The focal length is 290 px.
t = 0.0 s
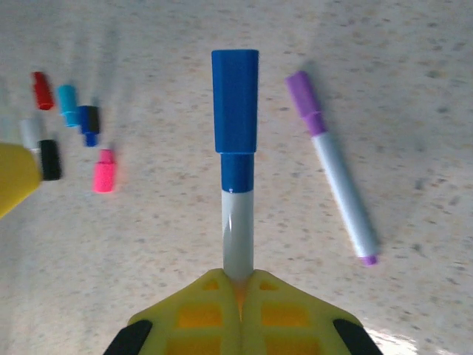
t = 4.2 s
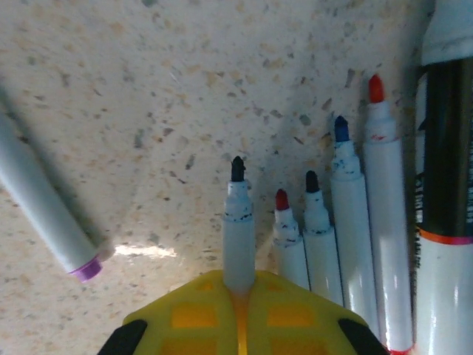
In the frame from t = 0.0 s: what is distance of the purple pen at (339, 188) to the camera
6.1 inches.
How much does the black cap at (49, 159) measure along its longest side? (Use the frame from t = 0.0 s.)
1.5 inches.
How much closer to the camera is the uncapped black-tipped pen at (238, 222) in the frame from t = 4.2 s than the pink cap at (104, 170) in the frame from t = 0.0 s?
6.2 inches.
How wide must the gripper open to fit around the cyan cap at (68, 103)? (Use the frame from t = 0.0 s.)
0.6 inches.
